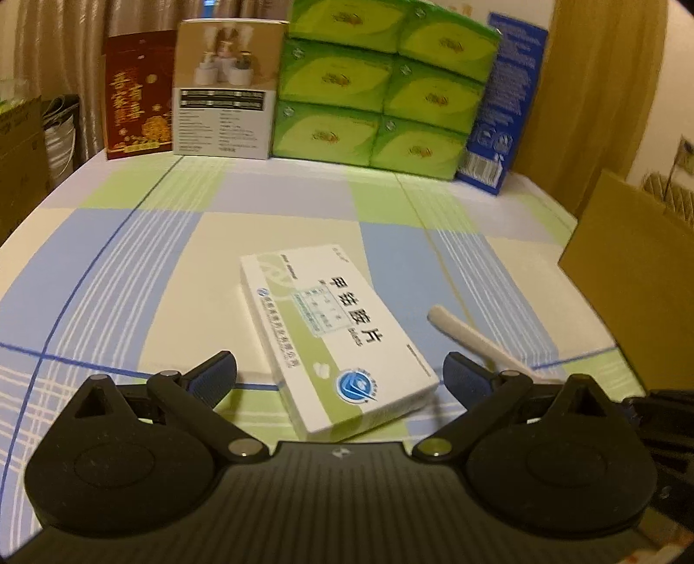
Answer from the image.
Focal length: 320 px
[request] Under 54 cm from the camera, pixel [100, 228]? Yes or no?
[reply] yes
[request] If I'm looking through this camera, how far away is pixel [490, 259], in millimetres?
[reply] ~297 mm
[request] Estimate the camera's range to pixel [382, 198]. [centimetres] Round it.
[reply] ~36 cm
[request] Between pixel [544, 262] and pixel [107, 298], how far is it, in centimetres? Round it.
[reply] ~42 cm
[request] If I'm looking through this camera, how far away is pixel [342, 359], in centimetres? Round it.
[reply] ~15 cm
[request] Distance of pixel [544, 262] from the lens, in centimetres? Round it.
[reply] ~32 cm
